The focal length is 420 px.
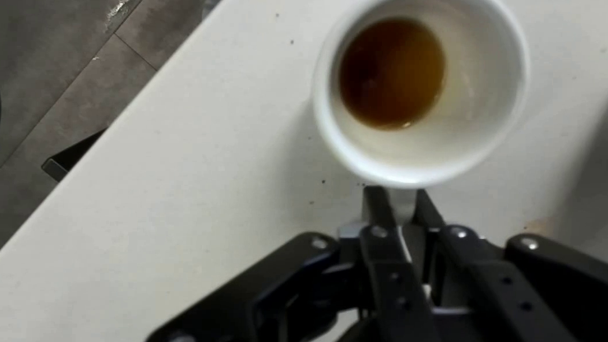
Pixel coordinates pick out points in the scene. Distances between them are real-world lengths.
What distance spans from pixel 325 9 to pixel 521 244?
0.108m

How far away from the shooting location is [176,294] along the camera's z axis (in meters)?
0.195

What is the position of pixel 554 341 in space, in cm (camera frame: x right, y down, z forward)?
(4.6, 3.1, 7.5)

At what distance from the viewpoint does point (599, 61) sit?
176mm

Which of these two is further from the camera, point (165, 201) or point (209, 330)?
point (165, 201)

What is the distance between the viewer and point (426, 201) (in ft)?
0.501

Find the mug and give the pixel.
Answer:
(466, 82)

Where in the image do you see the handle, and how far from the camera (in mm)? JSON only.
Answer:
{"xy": [403, 204], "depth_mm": 152}

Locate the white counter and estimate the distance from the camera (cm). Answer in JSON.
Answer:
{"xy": [203, 199], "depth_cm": 18.2}

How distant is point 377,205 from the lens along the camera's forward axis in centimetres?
14.4

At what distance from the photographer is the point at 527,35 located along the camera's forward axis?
171 mm

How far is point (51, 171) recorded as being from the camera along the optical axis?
272 mm

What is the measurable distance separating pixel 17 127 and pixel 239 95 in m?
1.048

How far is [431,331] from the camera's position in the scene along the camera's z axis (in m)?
0.079

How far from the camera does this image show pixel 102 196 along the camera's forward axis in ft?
0.586

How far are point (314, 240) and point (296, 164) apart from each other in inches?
2.42

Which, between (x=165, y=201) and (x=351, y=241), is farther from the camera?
(x=165, y=201)

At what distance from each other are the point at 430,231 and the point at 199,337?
0.077 m

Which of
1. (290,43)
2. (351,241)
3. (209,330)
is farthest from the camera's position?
(290,43)

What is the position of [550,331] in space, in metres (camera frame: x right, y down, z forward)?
(0.046, 0.030, 0.078)
